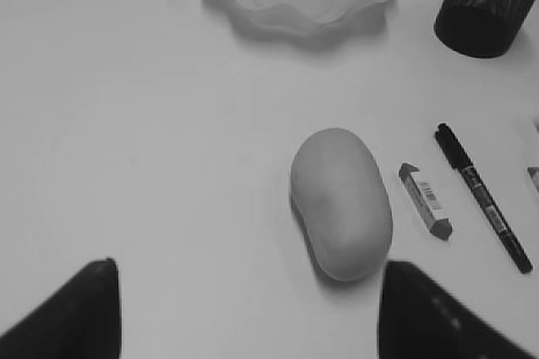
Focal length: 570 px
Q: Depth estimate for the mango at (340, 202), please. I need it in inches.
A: Roughly 14.8 inches
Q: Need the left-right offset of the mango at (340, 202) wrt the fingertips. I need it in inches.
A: Right 2.5 inches
